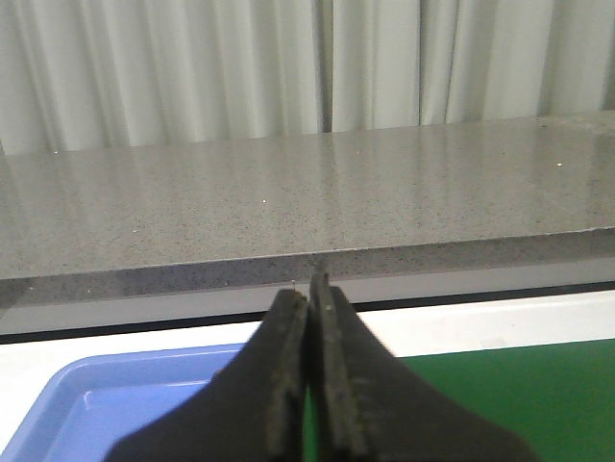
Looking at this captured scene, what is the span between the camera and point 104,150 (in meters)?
1.16

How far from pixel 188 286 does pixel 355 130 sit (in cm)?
72.2

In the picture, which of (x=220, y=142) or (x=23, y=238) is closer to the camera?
(x=23, y=238)

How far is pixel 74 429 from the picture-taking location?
18.70 inches

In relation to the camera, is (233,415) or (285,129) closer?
(233,415)

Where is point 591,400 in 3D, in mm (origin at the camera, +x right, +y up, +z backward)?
(226, -152, -379)

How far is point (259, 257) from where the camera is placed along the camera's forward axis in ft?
1.93

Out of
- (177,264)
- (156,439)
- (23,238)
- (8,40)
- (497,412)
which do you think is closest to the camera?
(156,439)

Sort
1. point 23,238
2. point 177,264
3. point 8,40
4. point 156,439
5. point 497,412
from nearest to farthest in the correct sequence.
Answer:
point 156,439, point 497,412, point 177,264, point 23,238, point 8,40

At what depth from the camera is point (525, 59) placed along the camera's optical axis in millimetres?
1135

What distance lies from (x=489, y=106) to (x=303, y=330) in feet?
4.01

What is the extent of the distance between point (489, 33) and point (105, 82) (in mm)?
911

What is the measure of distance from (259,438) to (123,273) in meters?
0.57

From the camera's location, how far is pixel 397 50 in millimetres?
1099

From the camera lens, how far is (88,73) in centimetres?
110.5

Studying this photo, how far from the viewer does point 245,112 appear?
1.16 metres

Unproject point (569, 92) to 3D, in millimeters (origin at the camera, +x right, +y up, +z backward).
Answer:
(656, 293, -1196)

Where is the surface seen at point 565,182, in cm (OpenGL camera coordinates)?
(40.4, 4.3, -74.7)

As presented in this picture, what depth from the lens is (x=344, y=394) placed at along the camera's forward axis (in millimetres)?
74

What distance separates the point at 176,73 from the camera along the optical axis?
1109 mm

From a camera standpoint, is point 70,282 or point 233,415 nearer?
point 233,415

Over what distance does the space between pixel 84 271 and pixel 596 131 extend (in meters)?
1.03

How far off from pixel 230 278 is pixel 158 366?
0.13 m
